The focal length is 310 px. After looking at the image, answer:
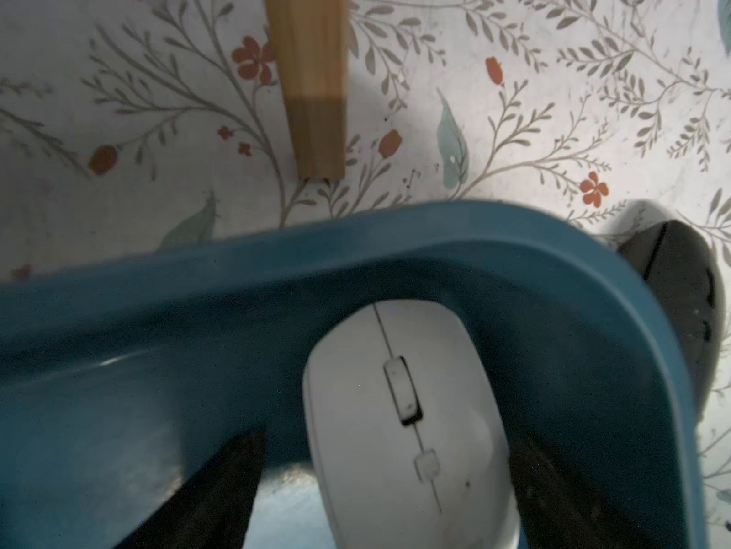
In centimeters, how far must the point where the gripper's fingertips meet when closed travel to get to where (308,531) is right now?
4.1

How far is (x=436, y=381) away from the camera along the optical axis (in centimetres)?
8.7

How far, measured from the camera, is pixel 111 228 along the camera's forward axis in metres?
0.091

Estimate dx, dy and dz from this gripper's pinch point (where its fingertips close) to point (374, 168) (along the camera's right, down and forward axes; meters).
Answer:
(-0.002, -0.085, 0.011)

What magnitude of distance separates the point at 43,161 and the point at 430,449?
0.127 meters

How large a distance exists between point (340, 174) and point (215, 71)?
4.6cm

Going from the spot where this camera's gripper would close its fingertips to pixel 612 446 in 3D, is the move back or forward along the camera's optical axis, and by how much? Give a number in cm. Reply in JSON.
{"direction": "back", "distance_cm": 2.8}

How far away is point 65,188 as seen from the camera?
88 mm

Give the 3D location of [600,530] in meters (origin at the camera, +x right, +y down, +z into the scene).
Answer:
(0.046, 0.047, 0.058)

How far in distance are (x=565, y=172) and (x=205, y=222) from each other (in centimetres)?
13.7

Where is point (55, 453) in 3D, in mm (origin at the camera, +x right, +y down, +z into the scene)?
(-85, 46, 89)

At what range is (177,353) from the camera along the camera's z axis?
3.67 inches

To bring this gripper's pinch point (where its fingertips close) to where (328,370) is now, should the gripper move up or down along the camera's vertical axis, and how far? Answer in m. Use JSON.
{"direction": "up", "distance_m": 0.026}

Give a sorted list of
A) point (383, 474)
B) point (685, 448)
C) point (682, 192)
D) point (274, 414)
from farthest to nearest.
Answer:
1. point (682, 192)
2. point (274, 414)
3. point (383, 474)
4. point (685, 448)

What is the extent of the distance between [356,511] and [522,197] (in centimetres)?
11.5

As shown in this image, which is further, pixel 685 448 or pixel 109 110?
pixel 109 110

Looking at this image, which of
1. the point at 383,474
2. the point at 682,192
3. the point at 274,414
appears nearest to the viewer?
the point at 383,474

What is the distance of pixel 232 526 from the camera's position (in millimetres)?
84

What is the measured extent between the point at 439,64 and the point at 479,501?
0.434ft

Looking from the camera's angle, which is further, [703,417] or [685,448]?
[703,417]

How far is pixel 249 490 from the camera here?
0.093m

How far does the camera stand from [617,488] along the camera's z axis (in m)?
0.069

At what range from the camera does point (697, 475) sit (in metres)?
0.057

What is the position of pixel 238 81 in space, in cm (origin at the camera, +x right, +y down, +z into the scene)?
(-3.8, -5.5, 9.6)

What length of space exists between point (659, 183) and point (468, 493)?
0.505 feet

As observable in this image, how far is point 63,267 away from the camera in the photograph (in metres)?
0.090
